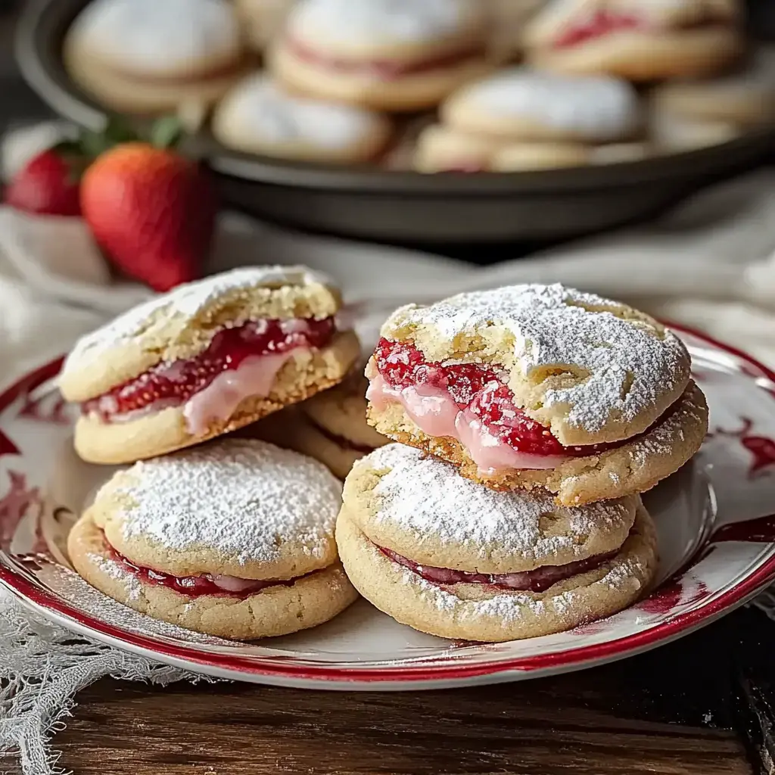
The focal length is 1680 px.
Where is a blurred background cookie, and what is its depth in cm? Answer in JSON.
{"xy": [528, 122], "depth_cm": 51.4}
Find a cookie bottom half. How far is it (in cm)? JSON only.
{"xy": [575, 471], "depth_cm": 31.3}
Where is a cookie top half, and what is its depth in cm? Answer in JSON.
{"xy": [558, 356], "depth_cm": 31.7}
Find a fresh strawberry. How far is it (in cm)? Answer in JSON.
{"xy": [150, 213], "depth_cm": 49.3}
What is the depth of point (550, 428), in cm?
31.0
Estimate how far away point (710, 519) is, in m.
0.348
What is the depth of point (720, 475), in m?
0.362
